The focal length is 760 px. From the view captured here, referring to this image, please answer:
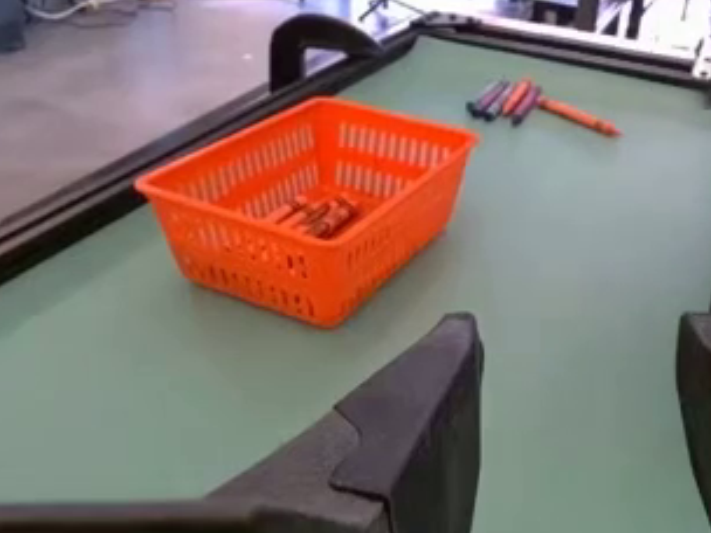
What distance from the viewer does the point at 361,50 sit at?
2.206 feet

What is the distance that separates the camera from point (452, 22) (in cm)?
79.1

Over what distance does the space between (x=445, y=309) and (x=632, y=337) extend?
97 millimetres

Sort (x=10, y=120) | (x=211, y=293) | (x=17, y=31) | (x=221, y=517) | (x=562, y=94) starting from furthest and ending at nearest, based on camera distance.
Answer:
1. (x=17, y=31)
2. (x=10, y=120)
3. (x=562, y=94)
4. (x=211, y=293)
5. (x=221, y=517)

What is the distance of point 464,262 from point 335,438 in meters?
0.36

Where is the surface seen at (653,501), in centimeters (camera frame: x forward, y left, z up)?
(28.8, -11.7, -9.3)

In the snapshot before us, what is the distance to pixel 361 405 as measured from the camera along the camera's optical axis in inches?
3.11

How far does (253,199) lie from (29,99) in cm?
219.3

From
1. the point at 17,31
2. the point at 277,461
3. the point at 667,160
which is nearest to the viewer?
the point at 277,461

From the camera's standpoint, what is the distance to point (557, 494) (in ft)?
0.96

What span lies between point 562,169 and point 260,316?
10.20 inches

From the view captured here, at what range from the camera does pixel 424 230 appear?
1.397 feet

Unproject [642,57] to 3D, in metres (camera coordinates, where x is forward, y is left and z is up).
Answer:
(0.730, -0.293, 0.215)

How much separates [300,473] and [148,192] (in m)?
0.33

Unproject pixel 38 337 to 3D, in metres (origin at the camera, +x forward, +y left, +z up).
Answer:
(0.382, 0.140, -0.031)

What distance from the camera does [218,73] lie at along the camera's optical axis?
2.62 m

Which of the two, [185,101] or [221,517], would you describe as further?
[185,101]

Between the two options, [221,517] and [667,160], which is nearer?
[221,517]

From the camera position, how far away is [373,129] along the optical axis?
1.522 feet

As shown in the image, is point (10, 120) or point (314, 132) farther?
point (10, 120)

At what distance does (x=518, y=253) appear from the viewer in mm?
439

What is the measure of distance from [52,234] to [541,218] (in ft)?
0.91

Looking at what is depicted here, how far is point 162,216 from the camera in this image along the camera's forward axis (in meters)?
0.38
